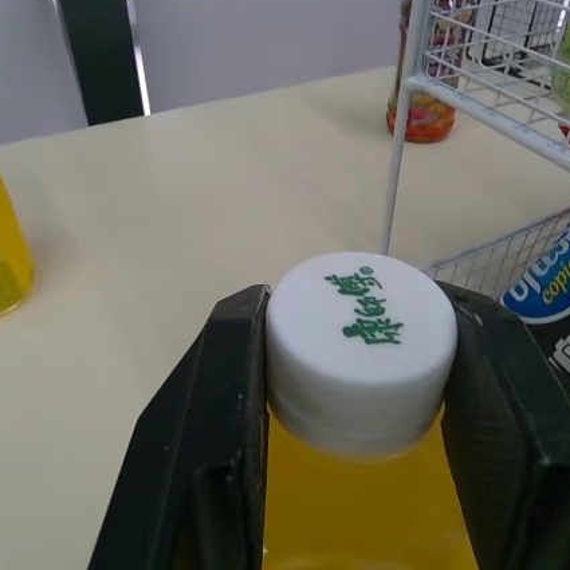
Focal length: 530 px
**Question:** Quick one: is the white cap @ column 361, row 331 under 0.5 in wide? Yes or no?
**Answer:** No

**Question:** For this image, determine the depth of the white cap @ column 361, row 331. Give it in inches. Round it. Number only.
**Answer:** 3

